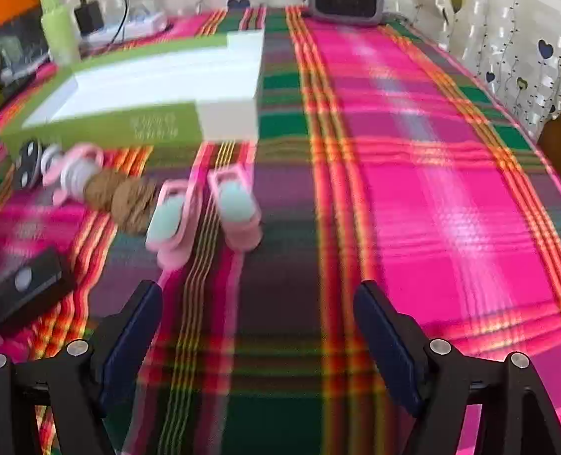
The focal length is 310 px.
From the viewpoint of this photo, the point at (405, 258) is 14.1 cm away.
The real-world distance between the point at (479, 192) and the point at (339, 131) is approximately 10.5 cm.
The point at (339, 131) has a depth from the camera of 20.4 cm.
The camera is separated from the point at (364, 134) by 20.2 cm.
